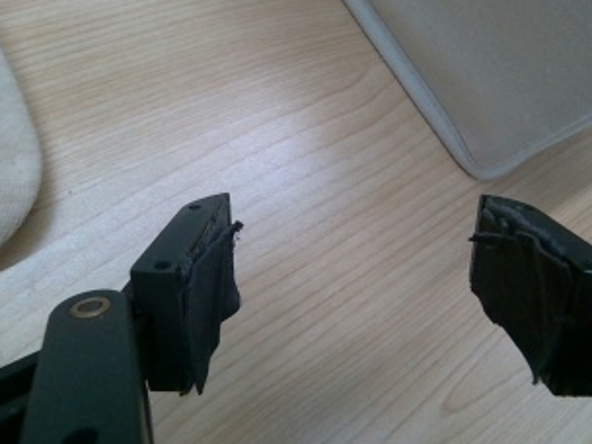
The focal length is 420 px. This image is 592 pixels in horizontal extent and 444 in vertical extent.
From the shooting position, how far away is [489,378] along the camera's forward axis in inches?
6.29

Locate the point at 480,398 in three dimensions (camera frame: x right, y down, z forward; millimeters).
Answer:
(70, 67, 157)

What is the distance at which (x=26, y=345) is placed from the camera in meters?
0.128

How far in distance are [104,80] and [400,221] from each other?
12.2cm

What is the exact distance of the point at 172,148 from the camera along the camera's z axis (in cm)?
15.3

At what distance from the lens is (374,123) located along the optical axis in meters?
0.176

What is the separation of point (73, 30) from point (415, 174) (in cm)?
14.2

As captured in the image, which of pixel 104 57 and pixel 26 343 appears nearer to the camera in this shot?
pixel 26 343

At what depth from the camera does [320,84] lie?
0.174m

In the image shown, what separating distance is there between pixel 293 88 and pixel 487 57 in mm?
73

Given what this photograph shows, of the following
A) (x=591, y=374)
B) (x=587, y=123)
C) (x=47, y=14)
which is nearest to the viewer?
(x=591, y=374)

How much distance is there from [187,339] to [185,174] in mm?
89

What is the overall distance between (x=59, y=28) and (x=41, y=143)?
4.5 centimetres

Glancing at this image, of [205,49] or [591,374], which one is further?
[205,49]

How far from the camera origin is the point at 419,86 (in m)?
0.177

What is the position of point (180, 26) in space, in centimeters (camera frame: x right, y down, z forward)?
(-4.5, -7.7, 16.6)

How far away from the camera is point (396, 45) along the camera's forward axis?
0.178 metres

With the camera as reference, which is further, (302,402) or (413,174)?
(413,174)

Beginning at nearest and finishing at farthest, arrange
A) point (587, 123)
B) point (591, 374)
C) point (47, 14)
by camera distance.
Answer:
point (591, 374), point (587, 123), point (47, 14)

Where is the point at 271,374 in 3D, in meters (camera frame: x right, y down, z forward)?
(-0.008, 0.051, 0.142)

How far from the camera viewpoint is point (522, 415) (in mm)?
159

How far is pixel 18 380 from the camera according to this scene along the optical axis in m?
0.063

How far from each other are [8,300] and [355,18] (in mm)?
170
